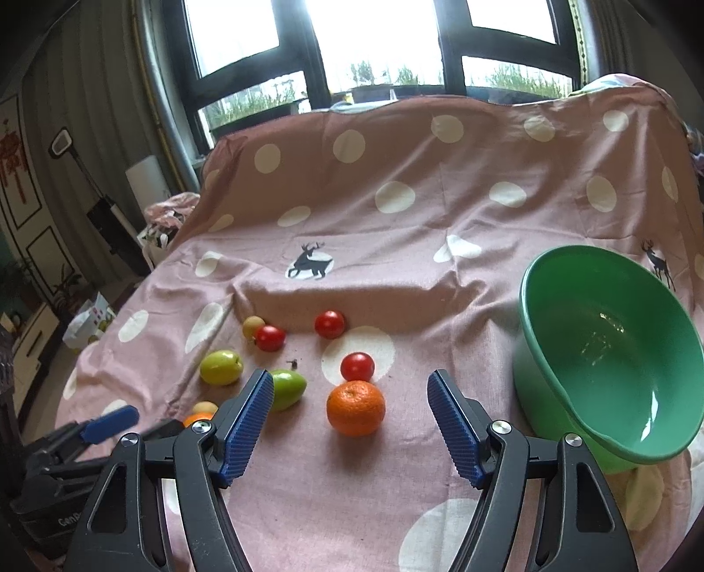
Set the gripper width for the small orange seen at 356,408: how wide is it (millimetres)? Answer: About 41 mm.
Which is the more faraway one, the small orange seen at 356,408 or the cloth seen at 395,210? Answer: The cloth.
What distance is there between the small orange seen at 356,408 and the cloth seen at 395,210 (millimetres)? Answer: About 333 mm.
